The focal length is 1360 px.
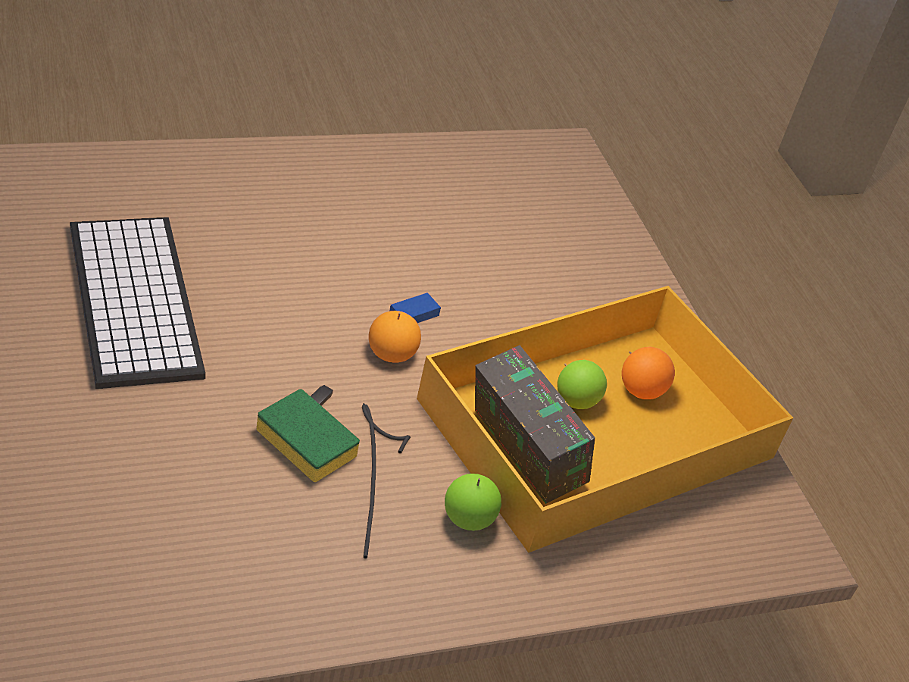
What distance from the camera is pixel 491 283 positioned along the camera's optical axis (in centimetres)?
187.7

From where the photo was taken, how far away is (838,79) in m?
3.147

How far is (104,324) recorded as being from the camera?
166.6 cm

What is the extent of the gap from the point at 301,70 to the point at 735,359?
73.59 inches

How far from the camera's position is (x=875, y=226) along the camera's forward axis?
10.657 feet

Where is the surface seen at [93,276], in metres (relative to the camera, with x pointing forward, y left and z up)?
(1.724, 0.459, 0.081)

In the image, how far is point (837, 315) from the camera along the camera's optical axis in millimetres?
2971

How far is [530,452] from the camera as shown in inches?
61.96

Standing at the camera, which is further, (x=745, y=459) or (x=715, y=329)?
(x=715, y=329)

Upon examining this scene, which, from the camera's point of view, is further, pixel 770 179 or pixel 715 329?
pixel 770 179

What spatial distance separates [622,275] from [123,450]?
0.764 meters

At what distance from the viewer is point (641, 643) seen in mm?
2242

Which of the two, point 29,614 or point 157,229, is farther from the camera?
point 157,229

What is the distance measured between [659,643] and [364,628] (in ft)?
3.106

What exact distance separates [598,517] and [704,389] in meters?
0.306

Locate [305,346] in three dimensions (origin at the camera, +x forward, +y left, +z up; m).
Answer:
(1.723, 0.189, -0.007)

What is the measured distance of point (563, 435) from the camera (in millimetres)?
1554
